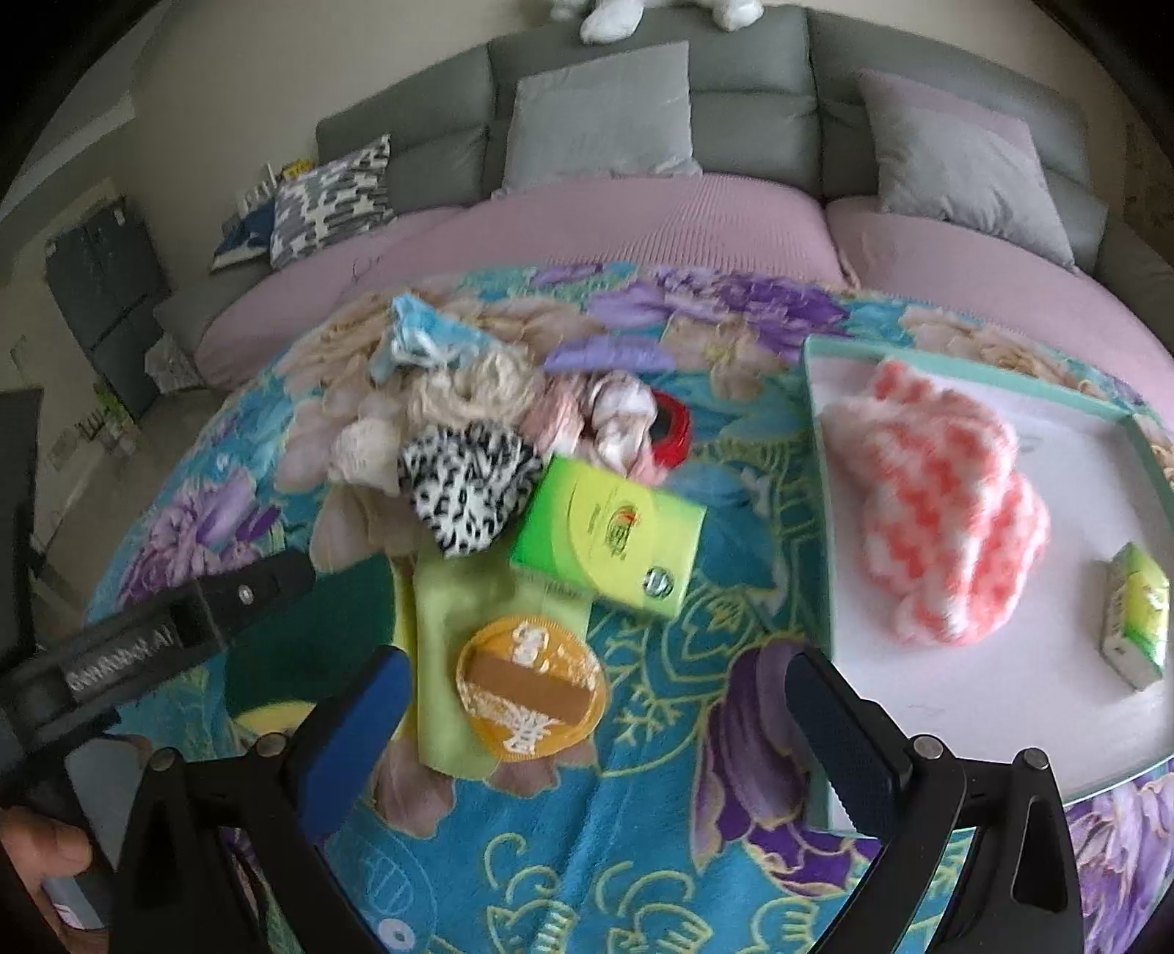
(1) To bring the pink-and-white fluffy cloth @ (946,500) to the pink seat cover @ (624,227), is the motion to the right or to the left in the image?
Solution: left
(2) On the screen, to get to the mint-rimmed tray @ (815,439), which vertical direction does the pink seat cover @ (624,227) need to take?
Solution: down
(3) In image coordinates, is the mint-rimmed tray @ (815,439) located right or left of the yellow-green cloth @ (469,624)?
Solution: right
(4) To end up at the green tissue pack @ (604,543), should the mint-rimmed tray @ (815,439) be nudged left or right?
Solution: left
